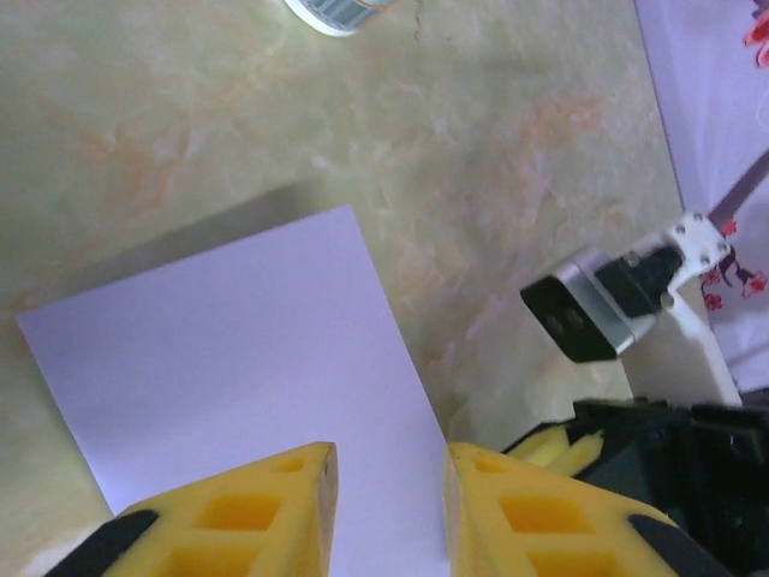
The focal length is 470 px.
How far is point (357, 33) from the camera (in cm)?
20.5
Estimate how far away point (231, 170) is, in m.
0.158
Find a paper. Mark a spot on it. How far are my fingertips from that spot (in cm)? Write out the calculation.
Where the fingertips would meet: pixel (389, 436), depth ≈ 9.5 cm
Paper: pixel (257, 348), depth ≈ 14.3 cm
Ahead = object depth − fingertip depth = 14.3 − 9.5 = 4.8 cm
Right of the fingertips ≈ -4.0 cm
Down from the fingertips ≈ -1.2 cm
Distance = √(ahead² + right² + down²) = √(4.8² + (-4.0)² + (-1.2)²) = 6.4 cm
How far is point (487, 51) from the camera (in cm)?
27.5
